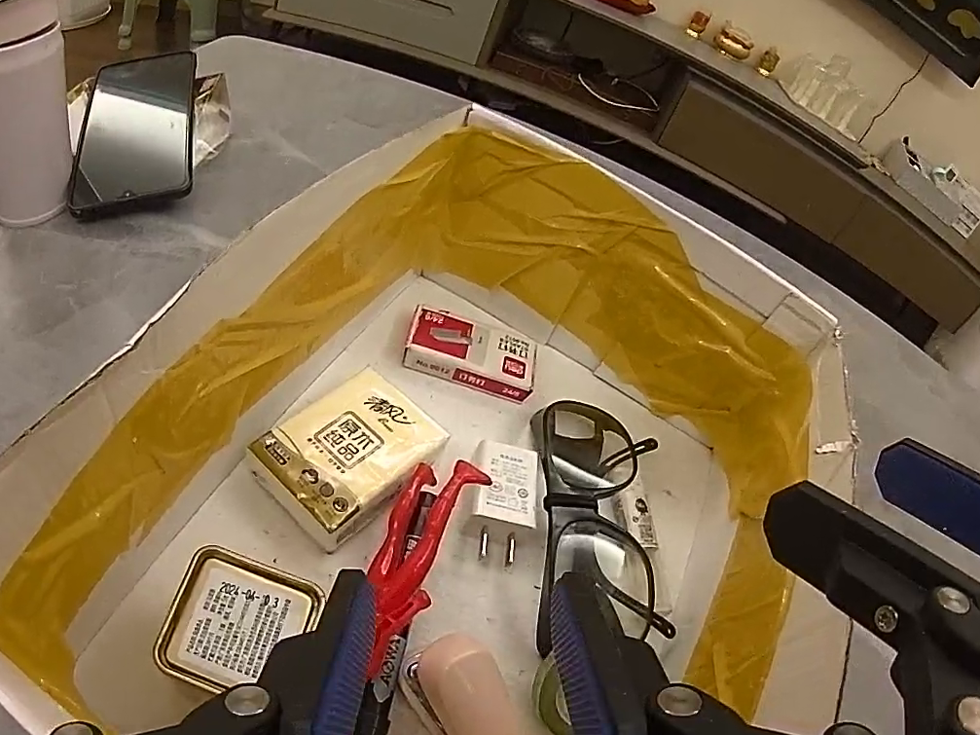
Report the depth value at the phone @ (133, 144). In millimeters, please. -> 329 millimeters
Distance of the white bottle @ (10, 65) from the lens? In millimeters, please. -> 212 millimeters
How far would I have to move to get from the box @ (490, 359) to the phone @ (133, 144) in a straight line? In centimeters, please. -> 28.7 centimeters
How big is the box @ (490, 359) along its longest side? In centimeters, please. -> 7.0 centimeters
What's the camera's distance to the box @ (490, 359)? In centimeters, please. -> 31.3 centimeters
